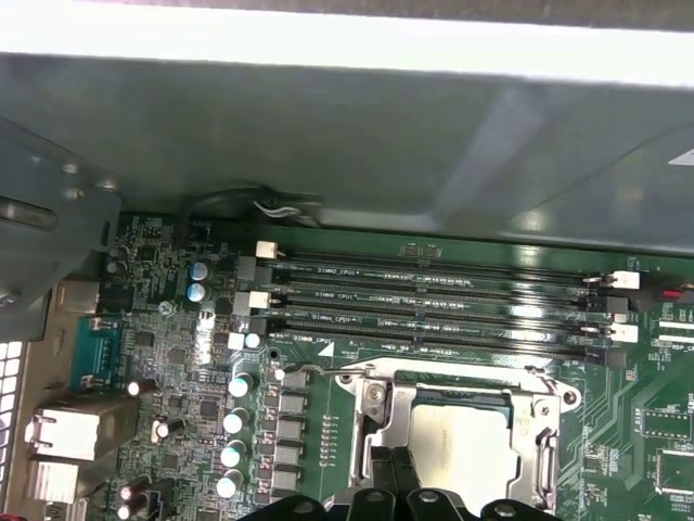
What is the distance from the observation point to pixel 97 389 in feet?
0.60

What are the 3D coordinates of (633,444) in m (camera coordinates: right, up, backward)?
(0.119, -0.074, -0.176)

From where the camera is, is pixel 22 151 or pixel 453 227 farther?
pixel 453 227

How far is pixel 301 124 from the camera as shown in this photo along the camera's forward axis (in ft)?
0.31

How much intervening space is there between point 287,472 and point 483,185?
136 mm

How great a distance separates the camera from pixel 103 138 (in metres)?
0.11

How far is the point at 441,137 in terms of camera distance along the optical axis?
0.09 metres

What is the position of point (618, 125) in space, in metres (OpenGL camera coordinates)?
(0.048, 0.025, -0.074)

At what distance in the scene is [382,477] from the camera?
0.394ft

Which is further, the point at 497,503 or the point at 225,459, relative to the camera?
the point at 225,459

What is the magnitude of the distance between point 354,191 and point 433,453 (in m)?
0.11

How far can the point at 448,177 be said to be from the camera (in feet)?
0.38

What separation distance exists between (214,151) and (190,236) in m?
0.09

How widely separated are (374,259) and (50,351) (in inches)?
5.27

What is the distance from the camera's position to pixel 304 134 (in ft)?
0.32

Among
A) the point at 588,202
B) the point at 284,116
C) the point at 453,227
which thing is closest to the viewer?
the point at 284,116

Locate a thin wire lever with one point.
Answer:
[335,371]

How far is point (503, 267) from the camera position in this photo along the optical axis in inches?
7.21
